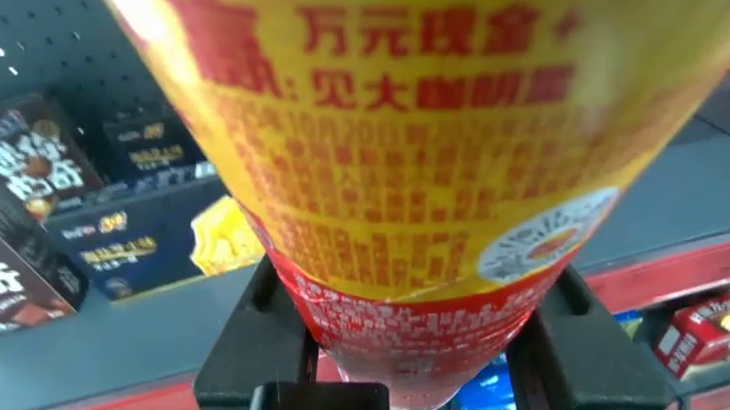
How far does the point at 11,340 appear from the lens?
0.36 m

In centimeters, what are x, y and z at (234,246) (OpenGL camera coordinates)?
(-12.0, -3.9, -37.2)

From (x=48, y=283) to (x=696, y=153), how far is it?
685 millimetres

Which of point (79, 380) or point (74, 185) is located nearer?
point (79, 380)

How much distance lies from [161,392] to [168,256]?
0.11m

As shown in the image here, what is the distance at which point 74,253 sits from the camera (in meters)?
0.34

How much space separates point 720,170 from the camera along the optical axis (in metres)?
0.43

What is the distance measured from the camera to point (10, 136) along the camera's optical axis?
40.3 cm

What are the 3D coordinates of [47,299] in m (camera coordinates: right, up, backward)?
(-0.281, -0.083, -0.355)

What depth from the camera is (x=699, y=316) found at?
22.91 inches

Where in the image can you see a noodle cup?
(408, 147)

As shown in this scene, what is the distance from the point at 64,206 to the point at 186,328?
140 millimetres

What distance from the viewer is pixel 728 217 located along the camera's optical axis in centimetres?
37.7

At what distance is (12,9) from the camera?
385mm

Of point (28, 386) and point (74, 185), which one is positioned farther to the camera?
point (74, 185)

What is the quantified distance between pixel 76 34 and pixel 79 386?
336 millimetres

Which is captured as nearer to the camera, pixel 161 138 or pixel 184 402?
pixel 184 402

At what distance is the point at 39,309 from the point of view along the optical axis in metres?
0.36
